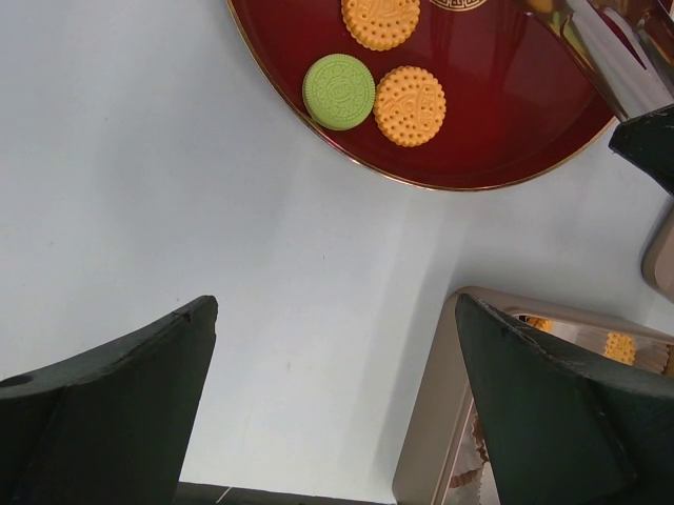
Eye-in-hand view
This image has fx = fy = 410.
Query: Would the test x < width / 2 evaluate to true for the red plate seen at [522, 107]?
Result: no
Query: If the camera swivels sideways, in which direction, left or right, is the red plate seen at [522, 107] lost before it is ever centred?
Result: left
